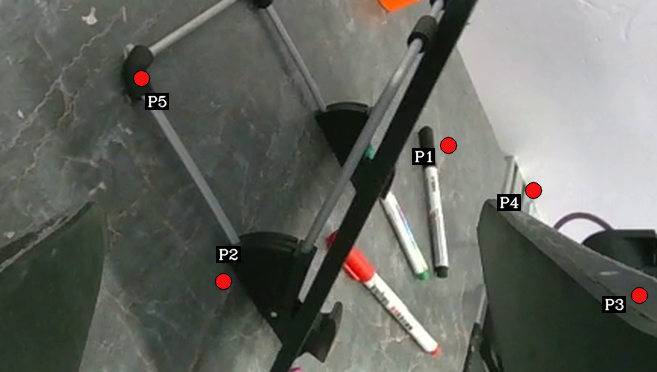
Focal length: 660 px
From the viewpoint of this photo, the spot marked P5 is 283 mm away.
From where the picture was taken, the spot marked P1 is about 673 mm away.
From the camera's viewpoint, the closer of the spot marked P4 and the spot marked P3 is the spot marked P3.
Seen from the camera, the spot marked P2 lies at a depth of 308 mm.
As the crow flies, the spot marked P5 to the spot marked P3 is 234 mm.
